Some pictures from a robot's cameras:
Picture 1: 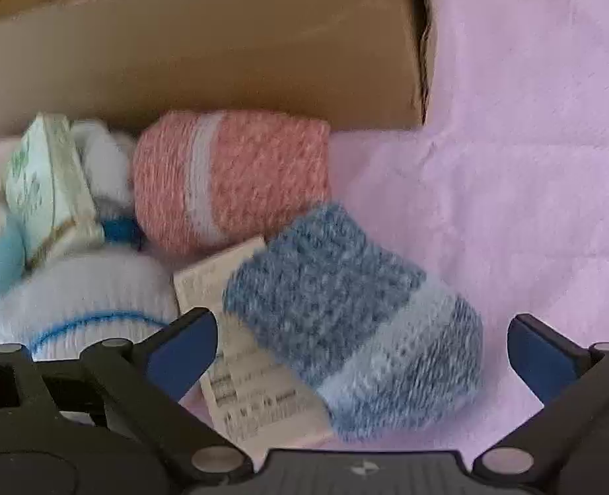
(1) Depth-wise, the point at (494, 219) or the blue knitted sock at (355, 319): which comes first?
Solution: The blue knitted sock at (355, 319) is closer to the camera.
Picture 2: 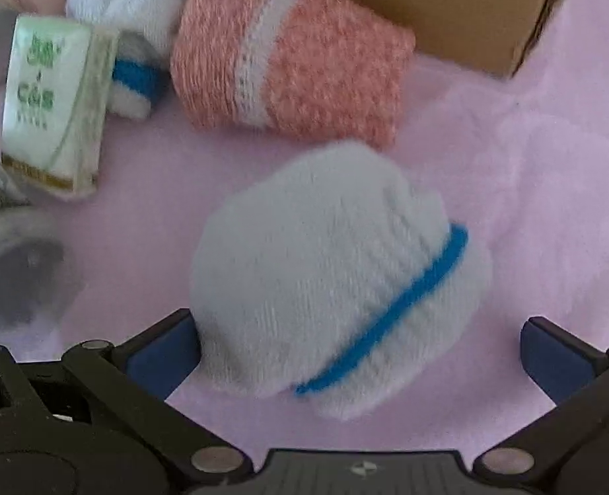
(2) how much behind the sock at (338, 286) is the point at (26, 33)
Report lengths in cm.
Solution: The point at (26, 33) is 4cm farther back.
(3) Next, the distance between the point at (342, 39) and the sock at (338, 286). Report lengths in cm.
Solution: Around 8cm, point to point.
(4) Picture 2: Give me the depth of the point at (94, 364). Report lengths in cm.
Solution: Somewhere near 9cm.
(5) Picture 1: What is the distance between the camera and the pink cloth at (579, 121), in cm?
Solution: Roughly 19cm from the viewpoint.
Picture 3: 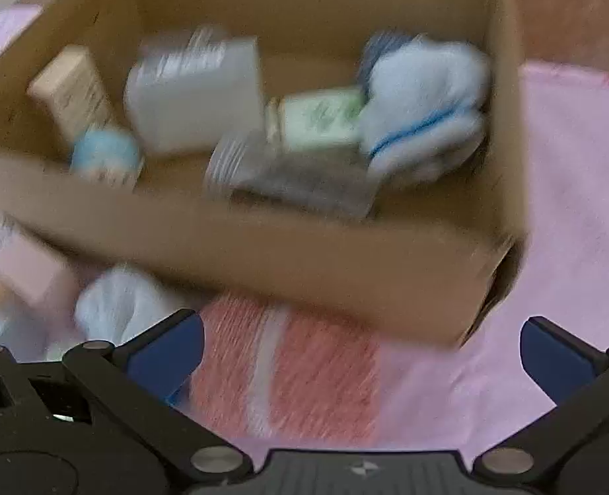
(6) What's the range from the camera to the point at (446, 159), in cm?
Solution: I'd say 26cm.
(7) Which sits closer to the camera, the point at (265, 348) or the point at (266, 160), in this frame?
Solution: That would be the point at (265, 348).
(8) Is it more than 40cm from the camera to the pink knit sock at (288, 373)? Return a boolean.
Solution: False
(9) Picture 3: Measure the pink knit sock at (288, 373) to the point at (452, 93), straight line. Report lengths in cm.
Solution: Somewhere around 17cm.
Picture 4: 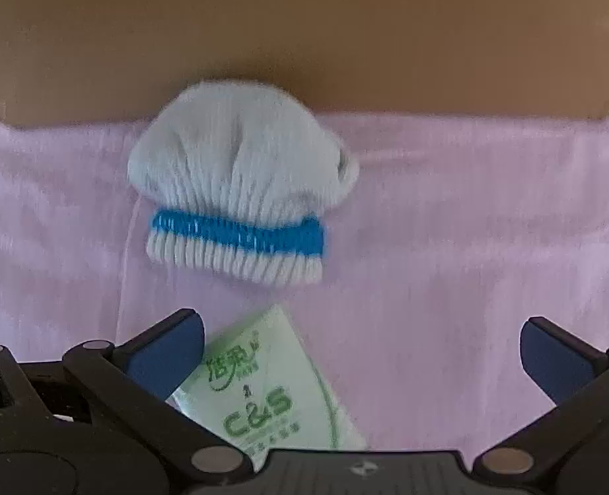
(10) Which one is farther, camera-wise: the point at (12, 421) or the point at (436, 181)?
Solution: Looks like the point at (436, 181).
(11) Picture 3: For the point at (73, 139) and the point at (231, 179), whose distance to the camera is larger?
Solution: Probably the point at (73, 139).
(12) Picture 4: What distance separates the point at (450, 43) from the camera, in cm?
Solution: Somewhere near 14cm.
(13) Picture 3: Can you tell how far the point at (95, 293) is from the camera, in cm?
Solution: Looks like 23cm.
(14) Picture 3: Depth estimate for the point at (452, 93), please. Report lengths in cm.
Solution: That's 25cm.
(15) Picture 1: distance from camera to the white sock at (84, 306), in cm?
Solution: Roughly 16cm from the viewpoint.
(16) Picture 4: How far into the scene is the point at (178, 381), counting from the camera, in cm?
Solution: The point at (178, 381) sits about 12cm away.
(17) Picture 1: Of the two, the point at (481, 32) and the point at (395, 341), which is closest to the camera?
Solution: The point at (395, 341) is closer.
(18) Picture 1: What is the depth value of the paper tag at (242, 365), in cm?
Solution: 17cm or so.
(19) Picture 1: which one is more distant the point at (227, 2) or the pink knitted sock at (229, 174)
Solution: I think the pink knitted sock at (229, 174).
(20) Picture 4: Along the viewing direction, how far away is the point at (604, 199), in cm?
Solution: Its depth is about 17cm.
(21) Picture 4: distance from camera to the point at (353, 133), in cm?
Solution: I'd estimate 19cm.
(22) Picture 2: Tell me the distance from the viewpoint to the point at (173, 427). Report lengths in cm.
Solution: Close to 7cm.
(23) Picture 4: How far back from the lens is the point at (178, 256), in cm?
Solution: Maybe 16cm.
